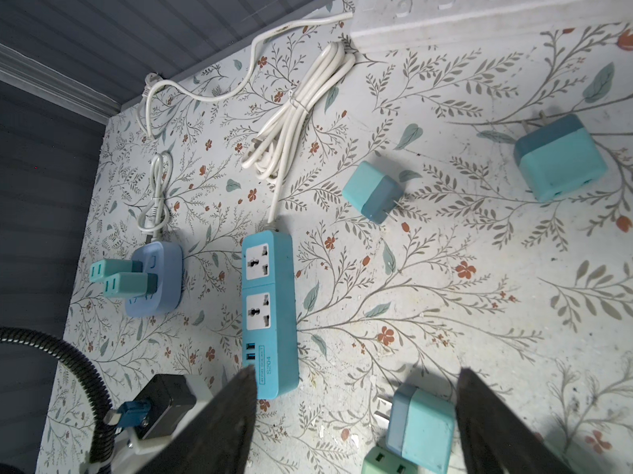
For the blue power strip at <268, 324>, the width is 2 in.
